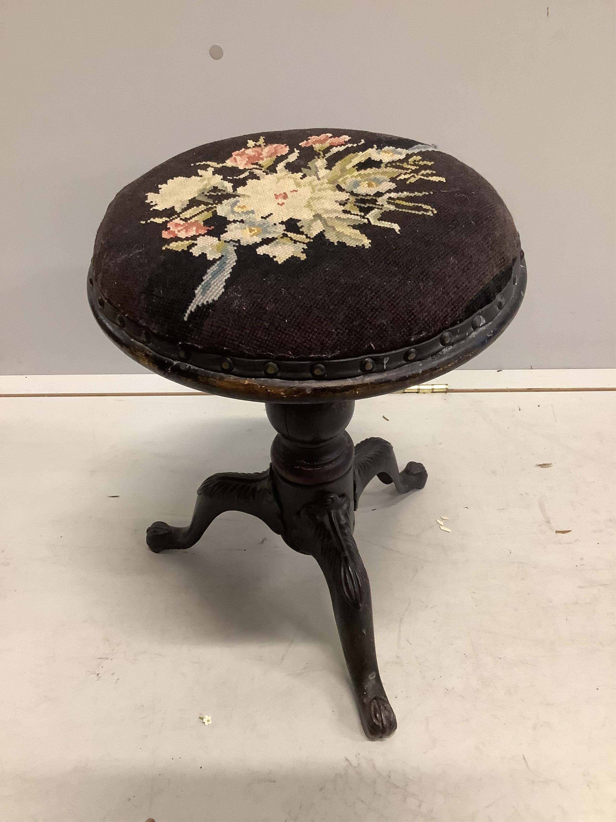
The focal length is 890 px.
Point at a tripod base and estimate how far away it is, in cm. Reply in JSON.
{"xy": [314, 523], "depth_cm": 88.4}
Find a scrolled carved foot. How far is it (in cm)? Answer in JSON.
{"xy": [216, 504], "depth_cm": 95.9}
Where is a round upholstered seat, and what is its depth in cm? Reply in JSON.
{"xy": [305, 263], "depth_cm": 66.4}
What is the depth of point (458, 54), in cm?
103.5
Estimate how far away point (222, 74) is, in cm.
105.2
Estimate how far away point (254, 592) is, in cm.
97.2
